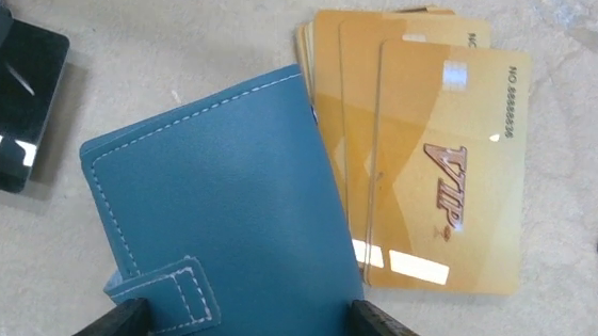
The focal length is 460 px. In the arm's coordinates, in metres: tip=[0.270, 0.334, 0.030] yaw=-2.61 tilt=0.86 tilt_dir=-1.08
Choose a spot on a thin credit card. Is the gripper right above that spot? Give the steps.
Thin credit card: at (445, 235)
Going straight down, the gripper lands at: (251, 315)
Error right in the image: about 0.068 m
Error up in the image: about 0.026 m
Image right, in the arm's axes = (cos(yaw), sin(yaw)) = (cos(-2.61), sin(-2.61)) = (-0.862, -0.507)
Image up, in the arm's axes = (-sin(yaw), cos(yaw)) = (0.507, -0.862)
Move = error right * image right + error up * image up = 0.068 * (-0.862, -0.507) + 0.026 * (0.507, -0.862) = (-0.045, -0.057) m
Target = tip + move = (0.270, 0.334) + (-0.045, -0.057) = (0.225, 0.277) m
Length of the move = sqrt((-0.045)^2 + (-0.057)^2) = 0.073 m
Lined up (within 0.02 m)? 0.073 >= 0.02, so no
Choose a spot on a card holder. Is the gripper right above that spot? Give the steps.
Card holder: at (212, 184)
Going straight down, the gripper lands at: (251, 315)
Error right in the image: about -0.013 m
Error up in the image: about 0.040 m
Image right, in the arm's axes = (cos(yaw), sin(yaw)) = (cos(-2.61), sin(-2.61)) = (-0.862, -0.507)
Image up, in the arm's axes = (-sin(yaw), cos(yaw)) = (0.507, -0.862)
Move = error right * image right + error up * image up = -0.013 * (-0.862, -0.507) + 0.040 * (0.507, -0.862) = (0.031, -0.028) m
Target = tip + move = (0.270, 0.334) + (0.031, -0.028) = (0.301, 0.306) m
Length of the move = sqrt(0.031^2 + (-0.028)^2) = 0.042 m
Lined up (within 0.02 m)? 0.042 >= 0.02, so no
